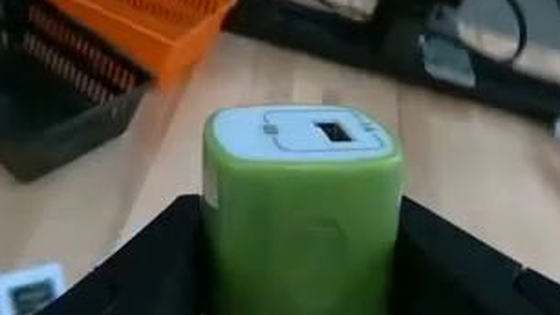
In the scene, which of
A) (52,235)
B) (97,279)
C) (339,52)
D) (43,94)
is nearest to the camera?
(97,279)

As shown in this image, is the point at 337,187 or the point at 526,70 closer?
the point at 337,187

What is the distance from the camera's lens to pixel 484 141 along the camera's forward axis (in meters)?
0.552

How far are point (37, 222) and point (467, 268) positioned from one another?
0.321m

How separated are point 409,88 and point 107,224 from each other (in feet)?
1.117

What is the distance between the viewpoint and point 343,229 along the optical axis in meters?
0.085

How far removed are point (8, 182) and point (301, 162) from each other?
0.332m

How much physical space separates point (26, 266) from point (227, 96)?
0.746ft

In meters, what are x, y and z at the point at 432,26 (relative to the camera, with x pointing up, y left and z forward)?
(0.136, -0.157, 0.620)

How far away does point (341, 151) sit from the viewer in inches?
3.35

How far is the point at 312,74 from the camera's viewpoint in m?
0.561

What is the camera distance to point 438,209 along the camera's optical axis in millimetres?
461

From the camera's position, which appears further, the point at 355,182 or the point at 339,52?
the point at 339,52

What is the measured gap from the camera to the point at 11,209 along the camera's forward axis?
351 mm

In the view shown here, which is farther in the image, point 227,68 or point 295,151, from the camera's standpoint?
point 227,68

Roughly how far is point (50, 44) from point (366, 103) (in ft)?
0.909

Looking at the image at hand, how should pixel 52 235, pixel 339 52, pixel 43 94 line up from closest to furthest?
pixel 52 235, pixel 43 94, pixel 339 52

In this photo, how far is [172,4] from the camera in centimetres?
53.2

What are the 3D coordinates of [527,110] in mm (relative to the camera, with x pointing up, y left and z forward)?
(47, -243, 599)

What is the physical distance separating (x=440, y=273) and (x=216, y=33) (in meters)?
0.464

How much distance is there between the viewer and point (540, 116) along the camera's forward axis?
601mm

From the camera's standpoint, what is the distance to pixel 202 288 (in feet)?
0.308

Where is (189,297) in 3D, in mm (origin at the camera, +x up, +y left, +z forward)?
(-20, 13, 86)
